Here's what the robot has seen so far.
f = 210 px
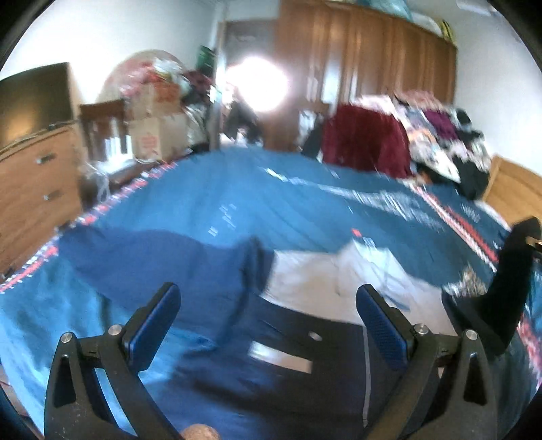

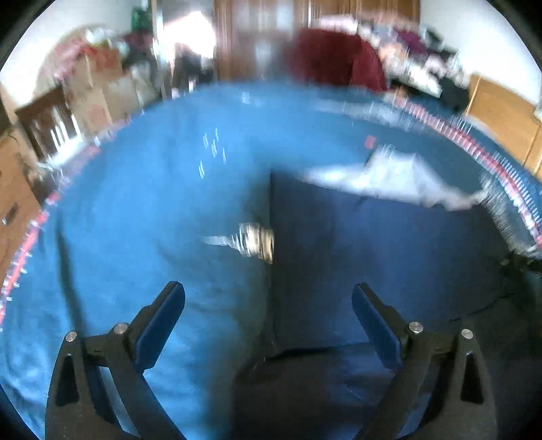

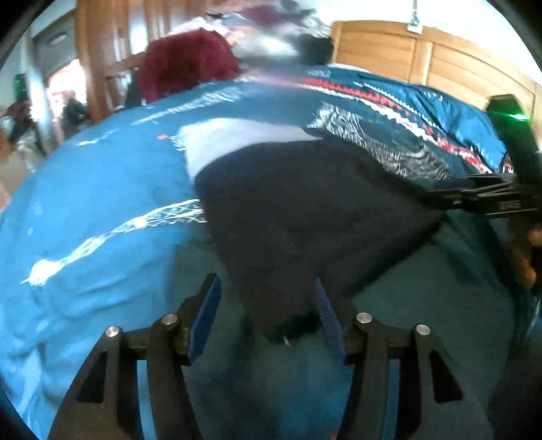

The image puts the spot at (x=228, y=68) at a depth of 1.10 m.
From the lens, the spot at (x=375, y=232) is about 0.16 m away.
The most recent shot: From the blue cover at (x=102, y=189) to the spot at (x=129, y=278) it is 0.23 m.
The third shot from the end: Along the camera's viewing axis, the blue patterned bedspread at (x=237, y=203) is 0.63 m out.
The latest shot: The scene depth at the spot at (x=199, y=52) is 0.96 m.
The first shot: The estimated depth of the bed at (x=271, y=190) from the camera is 0.75 m.
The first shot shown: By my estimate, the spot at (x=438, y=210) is 0.82 m from the camera.
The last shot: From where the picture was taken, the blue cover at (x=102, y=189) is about 0.28 m away.
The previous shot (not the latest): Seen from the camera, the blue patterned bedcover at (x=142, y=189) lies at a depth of 0.29 m.
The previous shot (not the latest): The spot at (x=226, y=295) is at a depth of 0.19 m.
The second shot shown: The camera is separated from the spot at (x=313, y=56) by 1.06 m.
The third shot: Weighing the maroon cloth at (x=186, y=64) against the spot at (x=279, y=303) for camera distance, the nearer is the spot at (x=279, y=303).
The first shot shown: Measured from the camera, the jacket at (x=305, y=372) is 0.22 m away.
